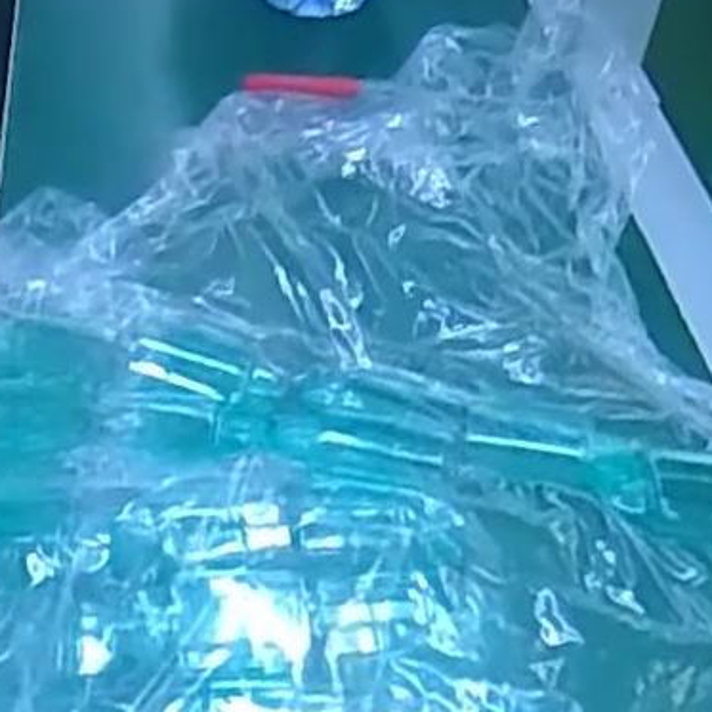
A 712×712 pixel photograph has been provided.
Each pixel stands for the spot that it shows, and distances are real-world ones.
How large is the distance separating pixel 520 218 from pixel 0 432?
0.230m

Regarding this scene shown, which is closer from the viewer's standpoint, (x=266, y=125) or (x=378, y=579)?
(x=378, y=579)

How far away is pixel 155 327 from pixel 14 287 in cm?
6.3

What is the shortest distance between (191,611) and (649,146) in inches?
11.21

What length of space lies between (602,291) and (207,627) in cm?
20.3

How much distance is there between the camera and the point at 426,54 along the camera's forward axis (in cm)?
61.9

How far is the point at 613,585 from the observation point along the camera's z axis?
0.420 m

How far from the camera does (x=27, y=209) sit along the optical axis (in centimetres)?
48.5

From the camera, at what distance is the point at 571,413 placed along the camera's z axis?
0.471 m

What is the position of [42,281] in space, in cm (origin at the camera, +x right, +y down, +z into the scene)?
(-12.7, -3.0, 48.5)

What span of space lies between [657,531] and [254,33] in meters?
0.583

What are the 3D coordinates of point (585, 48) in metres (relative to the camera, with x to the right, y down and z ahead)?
(0.116, -0.156, 0.619)

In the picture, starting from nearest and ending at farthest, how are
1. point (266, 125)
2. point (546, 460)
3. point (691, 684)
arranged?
point (691, 684)
point (546, 460)
point (266, 125)

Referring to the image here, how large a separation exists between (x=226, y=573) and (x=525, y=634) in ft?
0.318

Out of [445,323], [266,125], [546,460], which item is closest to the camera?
[546,460]

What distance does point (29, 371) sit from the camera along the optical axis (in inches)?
17.58

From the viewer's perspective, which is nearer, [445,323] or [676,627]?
[676,627]

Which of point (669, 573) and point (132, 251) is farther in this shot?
point (132, 251)

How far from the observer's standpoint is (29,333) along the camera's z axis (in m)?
0.471

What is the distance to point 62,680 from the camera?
0.374 m

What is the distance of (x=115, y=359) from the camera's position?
459 millimetres

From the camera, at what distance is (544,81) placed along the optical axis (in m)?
0.621

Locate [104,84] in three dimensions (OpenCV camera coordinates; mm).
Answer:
(-213, -229, 1000)
